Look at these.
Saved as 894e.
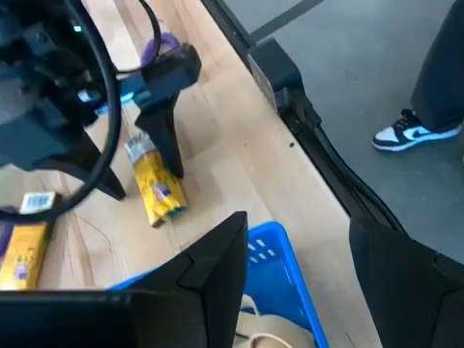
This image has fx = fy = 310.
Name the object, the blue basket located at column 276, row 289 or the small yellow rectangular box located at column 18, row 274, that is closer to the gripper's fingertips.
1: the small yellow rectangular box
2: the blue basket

2

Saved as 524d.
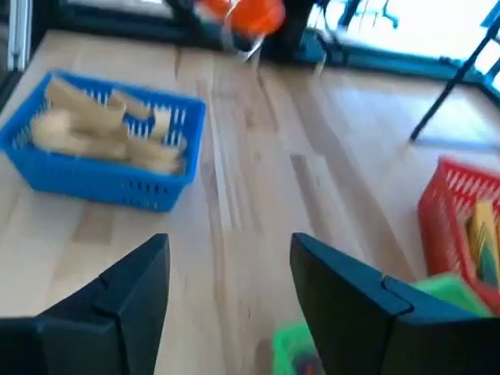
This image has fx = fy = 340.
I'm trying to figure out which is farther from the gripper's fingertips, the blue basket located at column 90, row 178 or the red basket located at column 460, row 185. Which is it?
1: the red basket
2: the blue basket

1

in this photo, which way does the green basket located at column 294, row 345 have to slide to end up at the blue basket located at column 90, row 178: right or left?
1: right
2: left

2

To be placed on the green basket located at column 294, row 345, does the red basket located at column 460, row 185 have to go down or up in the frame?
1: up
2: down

2

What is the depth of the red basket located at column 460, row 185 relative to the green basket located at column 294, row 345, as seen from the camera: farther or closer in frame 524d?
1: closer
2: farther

2

